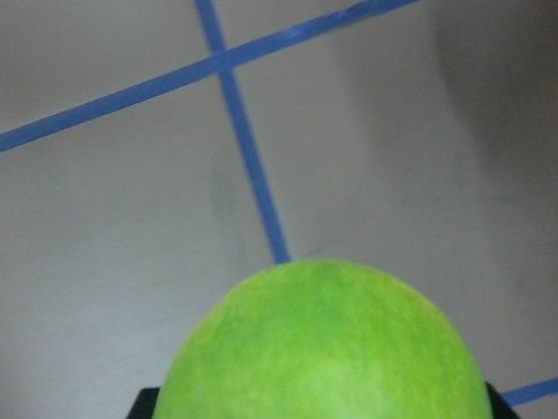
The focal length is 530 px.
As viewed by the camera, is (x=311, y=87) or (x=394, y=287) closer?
(x=394, y=287)

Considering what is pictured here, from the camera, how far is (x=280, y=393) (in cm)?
11.2

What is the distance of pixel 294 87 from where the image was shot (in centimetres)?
29.2

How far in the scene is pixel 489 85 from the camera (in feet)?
0.942

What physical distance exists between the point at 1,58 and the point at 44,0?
41mm

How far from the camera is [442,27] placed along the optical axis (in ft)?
0.933

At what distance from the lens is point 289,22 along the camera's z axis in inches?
11.33

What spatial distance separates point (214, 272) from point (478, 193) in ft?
0.515

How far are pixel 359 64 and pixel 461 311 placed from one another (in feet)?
0.497

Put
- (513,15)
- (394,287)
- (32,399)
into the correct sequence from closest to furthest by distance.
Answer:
(394,287)
(513,15)
(32,399)

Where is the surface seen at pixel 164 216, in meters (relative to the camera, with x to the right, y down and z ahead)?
(-0.067, 0.004, 0.305)

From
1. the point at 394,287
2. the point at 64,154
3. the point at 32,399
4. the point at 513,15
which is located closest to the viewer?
the point at 394,287

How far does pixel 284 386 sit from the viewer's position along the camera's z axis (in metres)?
0.113

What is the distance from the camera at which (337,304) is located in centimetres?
12.8

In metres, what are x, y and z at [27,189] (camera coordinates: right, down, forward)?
(-0.147, -0.012, 0.307)

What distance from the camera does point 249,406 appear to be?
0.113 meters

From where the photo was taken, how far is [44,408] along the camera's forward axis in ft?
1.062

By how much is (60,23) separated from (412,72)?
0.198 metres

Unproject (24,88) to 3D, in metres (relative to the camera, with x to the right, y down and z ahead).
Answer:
(-0.146, -0.069, 0.299)

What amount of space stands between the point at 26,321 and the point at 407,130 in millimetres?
252

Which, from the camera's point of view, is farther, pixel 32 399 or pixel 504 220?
pixel 32 399

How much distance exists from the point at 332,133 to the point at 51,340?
21.0 cm
